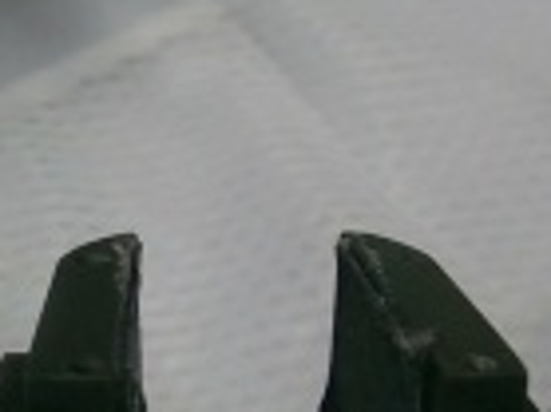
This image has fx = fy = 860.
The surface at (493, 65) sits 24 cm from the camera.
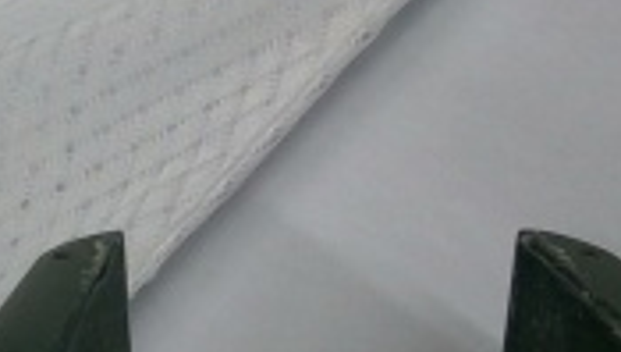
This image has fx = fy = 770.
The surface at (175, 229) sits 14 cm from the camera.
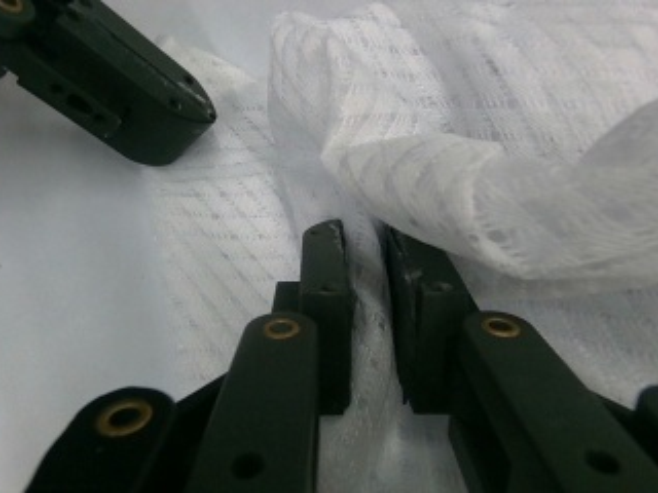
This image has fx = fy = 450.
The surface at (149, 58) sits 11 cm from the camera.
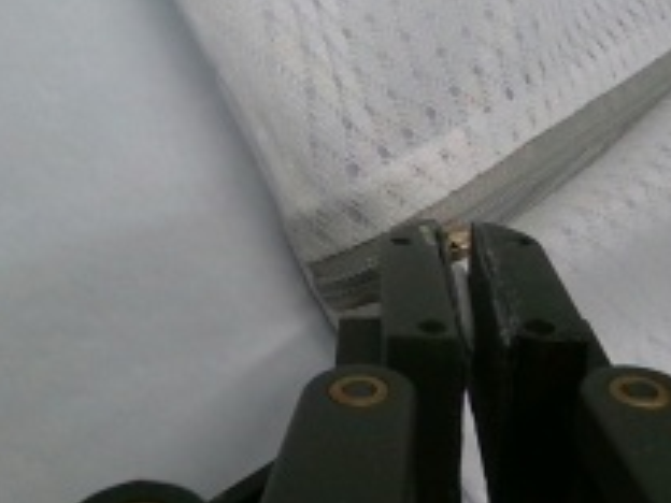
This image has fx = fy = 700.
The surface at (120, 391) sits 11 cm from the camera.
